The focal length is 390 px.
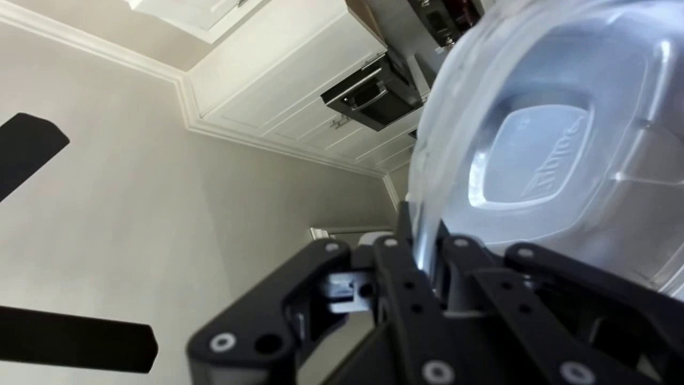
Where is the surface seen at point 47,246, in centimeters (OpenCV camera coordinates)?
(-129.0, 23.1, 170.9)

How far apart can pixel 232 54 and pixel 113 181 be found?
105.0 centimetres

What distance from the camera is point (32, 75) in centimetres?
196.3

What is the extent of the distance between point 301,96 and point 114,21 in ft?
3.769

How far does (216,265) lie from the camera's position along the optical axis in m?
2.386

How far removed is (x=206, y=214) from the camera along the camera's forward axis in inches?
97.82

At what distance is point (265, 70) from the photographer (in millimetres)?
2344

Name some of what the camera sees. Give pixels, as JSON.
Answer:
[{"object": "container", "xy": [534, 155]}]

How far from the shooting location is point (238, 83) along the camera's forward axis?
249.6 cm

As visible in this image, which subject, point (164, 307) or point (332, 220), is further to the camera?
point (332, 220)

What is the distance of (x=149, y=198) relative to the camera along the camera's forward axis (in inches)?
87.07

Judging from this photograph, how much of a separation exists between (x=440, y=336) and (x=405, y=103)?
3.017 meters

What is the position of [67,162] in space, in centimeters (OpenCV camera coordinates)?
(-135.5, -15.4, 192.3)

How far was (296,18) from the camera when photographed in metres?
2.166

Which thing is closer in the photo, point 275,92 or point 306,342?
point 306,342

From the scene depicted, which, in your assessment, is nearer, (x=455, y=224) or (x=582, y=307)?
(x=582, y=307)

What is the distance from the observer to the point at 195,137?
2.679 meters

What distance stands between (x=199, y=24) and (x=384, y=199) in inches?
114.46
